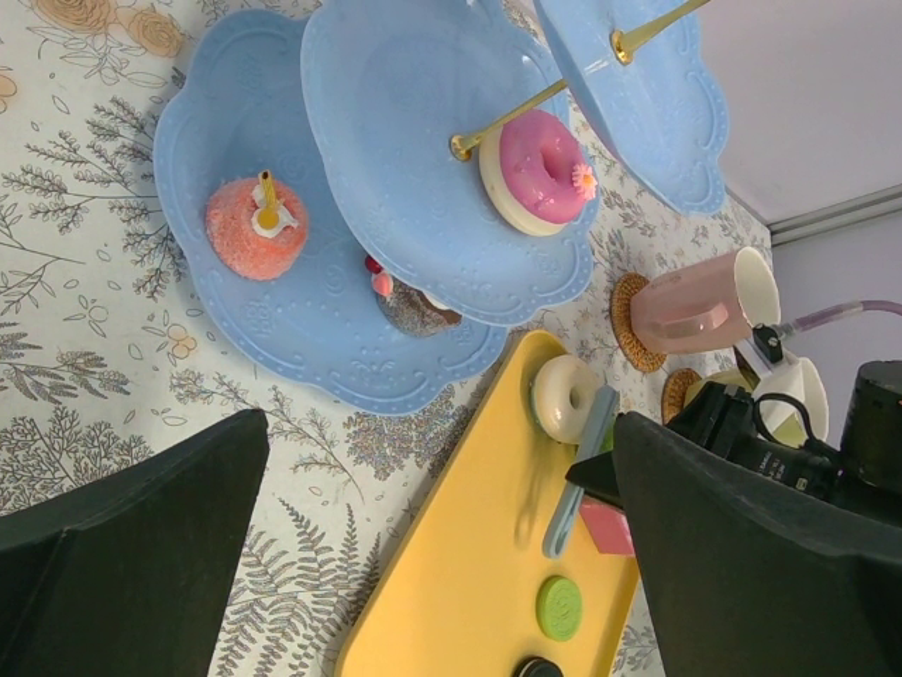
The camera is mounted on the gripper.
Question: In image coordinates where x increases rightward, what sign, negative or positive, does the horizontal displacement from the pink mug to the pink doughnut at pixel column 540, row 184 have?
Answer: Negative

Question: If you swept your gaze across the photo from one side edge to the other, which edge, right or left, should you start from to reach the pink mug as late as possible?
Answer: Left

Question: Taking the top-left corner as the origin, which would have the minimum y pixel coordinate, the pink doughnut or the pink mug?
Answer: The pink doughnut

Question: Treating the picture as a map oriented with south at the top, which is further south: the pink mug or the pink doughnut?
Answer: The pink doughnut

